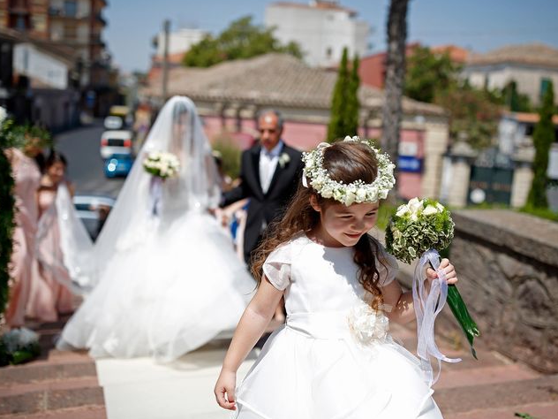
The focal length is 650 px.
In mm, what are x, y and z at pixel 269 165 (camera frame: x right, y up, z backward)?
(-88, 413, -6152)

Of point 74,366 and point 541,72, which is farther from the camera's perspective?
point 541,72

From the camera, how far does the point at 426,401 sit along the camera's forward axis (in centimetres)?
250

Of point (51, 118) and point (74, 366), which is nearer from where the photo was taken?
point (74, 366)

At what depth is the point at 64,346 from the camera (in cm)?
545

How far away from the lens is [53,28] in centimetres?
7731

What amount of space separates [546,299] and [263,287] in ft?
9.21

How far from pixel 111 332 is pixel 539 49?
217ft

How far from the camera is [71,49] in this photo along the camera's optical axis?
7006cm

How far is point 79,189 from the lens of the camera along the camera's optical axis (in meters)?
25.6

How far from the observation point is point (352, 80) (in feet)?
60.8

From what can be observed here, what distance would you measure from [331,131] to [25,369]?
42.5 feet

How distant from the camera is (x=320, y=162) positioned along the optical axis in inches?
108

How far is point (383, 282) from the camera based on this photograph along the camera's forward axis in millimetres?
2865

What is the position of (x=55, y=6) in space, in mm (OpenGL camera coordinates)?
(-26084, 23616, -75813)

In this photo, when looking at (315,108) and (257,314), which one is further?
(315,108)

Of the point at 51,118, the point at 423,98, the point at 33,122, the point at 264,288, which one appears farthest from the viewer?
the point at 51,118

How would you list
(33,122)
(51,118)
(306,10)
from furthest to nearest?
(306,10) > (51,118) > (33,122)

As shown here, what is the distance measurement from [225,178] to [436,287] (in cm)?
602

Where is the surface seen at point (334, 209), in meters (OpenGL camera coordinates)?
(0.23, 0.00, -2.72)

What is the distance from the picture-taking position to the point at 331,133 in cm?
1681

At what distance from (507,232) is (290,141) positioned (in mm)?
25979

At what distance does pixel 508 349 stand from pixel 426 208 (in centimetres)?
305
